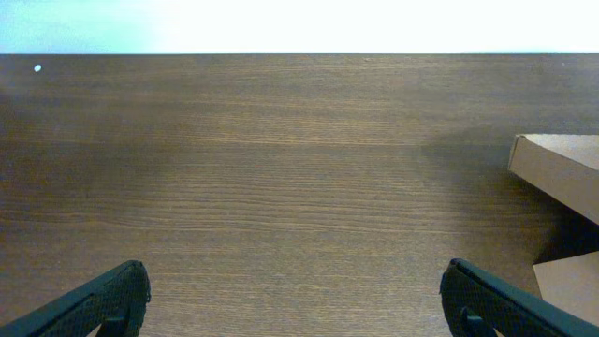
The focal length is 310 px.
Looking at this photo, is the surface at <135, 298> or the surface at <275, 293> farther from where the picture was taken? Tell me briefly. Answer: That would be the surface at <275, 293>.
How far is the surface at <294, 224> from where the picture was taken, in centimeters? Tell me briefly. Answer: The camera is 32.3 cm from the surface at <294, 224>.
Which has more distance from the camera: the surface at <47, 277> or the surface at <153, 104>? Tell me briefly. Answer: The surface at <153, 104> is further away.
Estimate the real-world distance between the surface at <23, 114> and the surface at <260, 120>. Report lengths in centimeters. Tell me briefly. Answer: My estimate is 31.7 cm.
